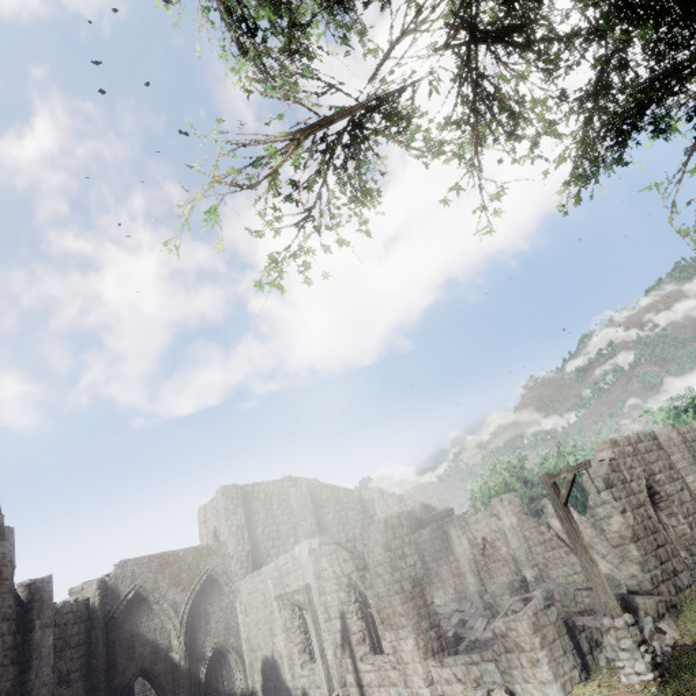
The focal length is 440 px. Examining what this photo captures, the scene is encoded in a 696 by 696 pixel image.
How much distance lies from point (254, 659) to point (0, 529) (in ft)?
49.9

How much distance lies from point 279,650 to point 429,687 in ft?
35.1

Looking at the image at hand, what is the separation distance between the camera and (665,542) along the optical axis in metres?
16.1

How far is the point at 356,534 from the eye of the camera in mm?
32075

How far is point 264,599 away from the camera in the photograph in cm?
2246

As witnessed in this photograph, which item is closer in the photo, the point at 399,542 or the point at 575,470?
the point at 575,470

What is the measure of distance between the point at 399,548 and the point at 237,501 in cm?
1648

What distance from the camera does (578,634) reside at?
1159cm

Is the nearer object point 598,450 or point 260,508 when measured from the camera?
point 598,450

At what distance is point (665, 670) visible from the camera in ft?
31.6

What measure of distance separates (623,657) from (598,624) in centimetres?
253

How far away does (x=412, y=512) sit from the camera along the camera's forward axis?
3535 cm

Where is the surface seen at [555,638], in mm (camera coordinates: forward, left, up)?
(10710, -5207, -7329)

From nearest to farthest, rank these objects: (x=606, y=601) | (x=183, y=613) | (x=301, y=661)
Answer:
(x=606, y=601) < (x=301, y=661) < (x=183, y=613)

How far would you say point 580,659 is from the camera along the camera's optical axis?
1115 cm

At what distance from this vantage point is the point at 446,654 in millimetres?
13952

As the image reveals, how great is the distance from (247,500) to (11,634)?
1472cm

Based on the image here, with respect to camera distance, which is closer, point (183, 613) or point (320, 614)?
point (320, 614)

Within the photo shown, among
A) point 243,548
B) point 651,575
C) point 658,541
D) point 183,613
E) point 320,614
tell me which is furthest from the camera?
point 243,548

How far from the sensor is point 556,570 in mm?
24662

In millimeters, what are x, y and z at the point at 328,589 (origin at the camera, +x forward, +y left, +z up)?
(18214, 811, -10334)

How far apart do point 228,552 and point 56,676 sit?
407 inches

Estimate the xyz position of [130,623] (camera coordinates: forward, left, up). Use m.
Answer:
(22.01, 11.26, -14.29)
